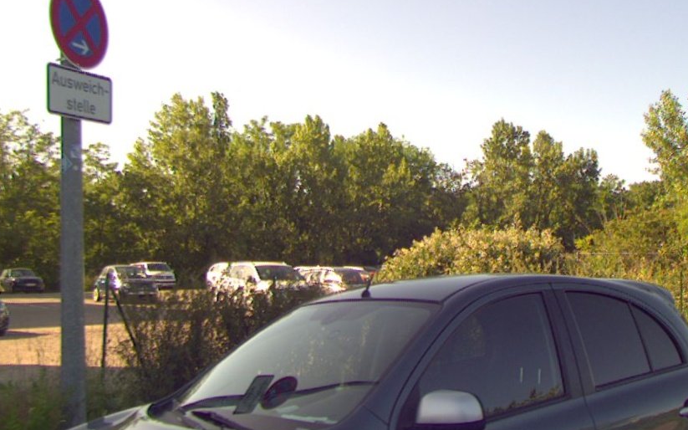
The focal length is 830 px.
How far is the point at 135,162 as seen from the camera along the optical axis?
8029cm

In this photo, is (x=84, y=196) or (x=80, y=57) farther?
(x=84, y=196)

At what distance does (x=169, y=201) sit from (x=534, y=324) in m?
70.3

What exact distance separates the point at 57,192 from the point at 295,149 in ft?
71.9

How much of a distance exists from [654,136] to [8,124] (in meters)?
52.9

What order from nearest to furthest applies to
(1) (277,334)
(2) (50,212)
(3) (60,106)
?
(1) (277,334) → (3) (60,106) → (2) (50,212)

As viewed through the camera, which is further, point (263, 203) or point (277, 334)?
point (263, 203)

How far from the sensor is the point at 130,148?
77999 millimetres

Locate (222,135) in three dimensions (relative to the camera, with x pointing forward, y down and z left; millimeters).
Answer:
(77114, -6926, 11016)

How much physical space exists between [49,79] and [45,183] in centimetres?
6719

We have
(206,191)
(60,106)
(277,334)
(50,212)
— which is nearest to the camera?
(277,334)

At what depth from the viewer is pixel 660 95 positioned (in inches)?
1422

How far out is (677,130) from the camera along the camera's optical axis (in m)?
35.4

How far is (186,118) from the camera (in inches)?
2934

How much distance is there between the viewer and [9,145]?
7121cm

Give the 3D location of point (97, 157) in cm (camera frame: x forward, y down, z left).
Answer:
(7325, -468, 2120)

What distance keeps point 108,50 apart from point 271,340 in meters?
3.04

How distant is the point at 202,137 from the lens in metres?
74.0

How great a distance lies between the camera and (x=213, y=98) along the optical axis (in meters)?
77.1

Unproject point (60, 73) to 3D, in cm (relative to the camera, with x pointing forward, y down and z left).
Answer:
(561, -89, 186)

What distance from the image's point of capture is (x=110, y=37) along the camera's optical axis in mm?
6136

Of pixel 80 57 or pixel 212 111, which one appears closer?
pixel 80 57

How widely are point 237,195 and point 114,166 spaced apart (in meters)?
11.4
